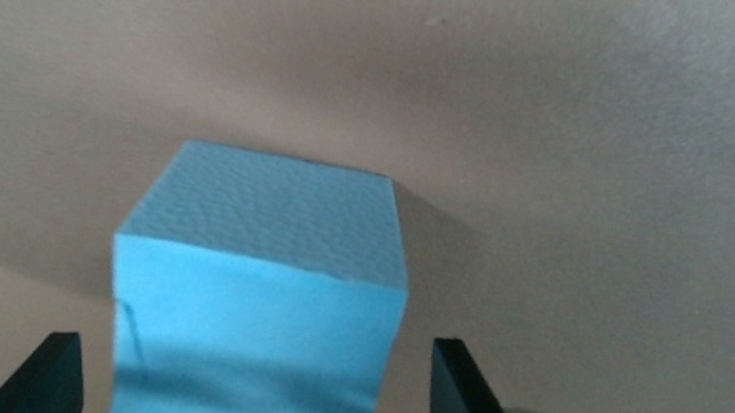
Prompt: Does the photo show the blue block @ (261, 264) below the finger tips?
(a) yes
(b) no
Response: b

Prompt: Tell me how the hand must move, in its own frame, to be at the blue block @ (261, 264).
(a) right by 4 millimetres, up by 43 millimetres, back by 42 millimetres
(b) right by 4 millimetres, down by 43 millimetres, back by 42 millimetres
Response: a

